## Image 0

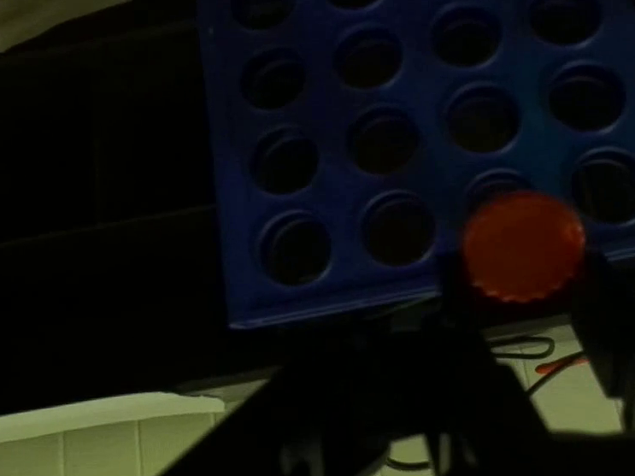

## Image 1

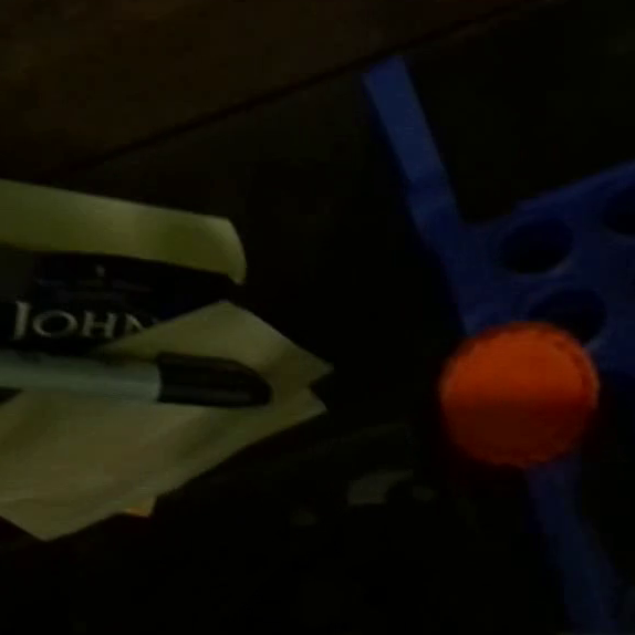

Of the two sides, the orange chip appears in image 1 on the right.
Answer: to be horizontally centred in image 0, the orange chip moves left.
